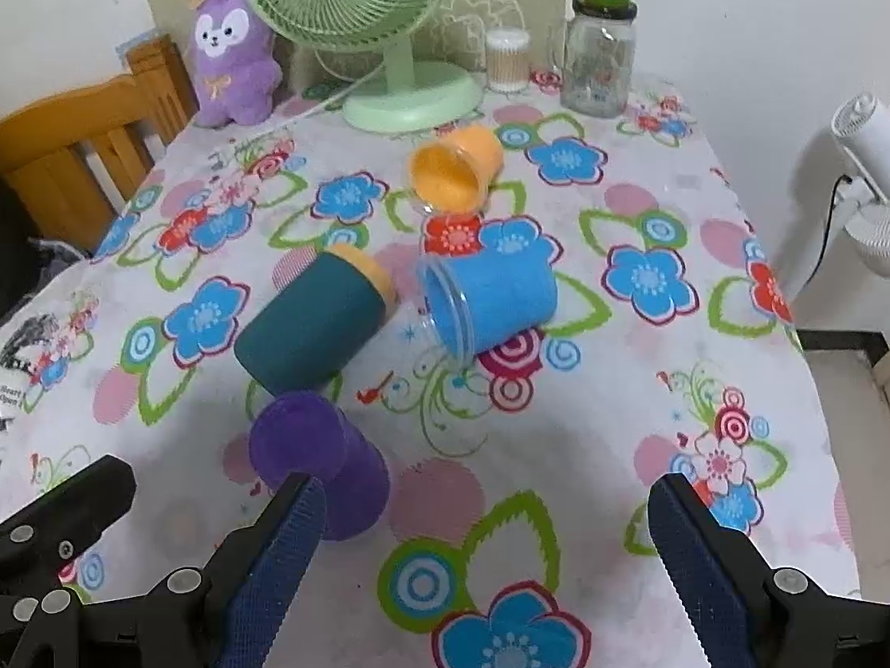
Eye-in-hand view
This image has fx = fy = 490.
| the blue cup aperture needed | 2.3 inches |
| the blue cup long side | 3.8 inches |
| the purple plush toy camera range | 19.6 inches |
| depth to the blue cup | 11.8 inches |
